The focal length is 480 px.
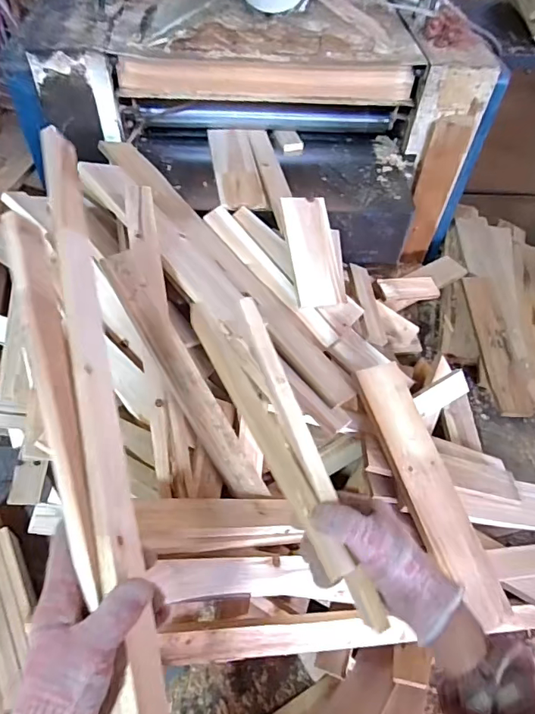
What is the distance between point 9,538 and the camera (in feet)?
2.23

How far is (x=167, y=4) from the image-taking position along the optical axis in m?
0.86

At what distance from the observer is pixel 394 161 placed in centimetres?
93.7

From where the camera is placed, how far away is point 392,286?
0.96 metres

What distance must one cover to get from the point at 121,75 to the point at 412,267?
0.72m

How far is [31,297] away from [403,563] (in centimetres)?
40.2

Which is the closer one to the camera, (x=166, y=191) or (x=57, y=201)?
(x=57, y=201)

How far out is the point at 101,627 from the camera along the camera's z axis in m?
0.33

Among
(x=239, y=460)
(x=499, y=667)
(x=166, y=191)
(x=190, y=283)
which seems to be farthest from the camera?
(x=166, y=191)

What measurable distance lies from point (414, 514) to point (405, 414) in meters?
0.14

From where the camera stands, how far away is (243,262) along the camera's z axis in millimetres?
767

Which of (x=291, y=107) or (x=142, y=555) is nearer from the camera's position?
(x=142, y=555)

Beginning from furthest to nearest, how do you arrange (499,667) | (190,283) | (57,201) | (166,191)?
1. (166,191)
2. (190,283)
3. (57,201)
4. (499,667)

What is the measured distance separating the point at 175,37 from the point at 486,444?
0.89 metres

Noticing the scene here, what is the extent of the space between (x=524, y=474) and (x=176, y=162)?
2.803 ft

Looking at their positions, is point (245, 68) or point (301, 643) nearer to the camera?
point (301, 643)

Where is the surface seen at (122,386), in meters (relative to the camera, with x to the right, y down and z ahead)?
(-0.195, 0.040, 0.638)

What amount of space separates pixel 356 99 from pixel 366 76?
42 millimetres

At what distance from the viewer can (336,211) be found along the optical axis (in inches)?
33.42

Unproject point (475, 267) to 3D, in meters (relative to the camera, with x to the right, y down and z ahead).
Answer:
(0.465, -0.201, 1.063)

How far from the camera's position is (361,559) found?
1.311ft

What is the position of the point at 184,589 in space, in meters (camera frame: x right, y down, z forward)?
(-0.083, 0.234, 0.478)

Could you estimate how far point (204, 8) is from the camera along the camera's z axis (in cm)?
79.7
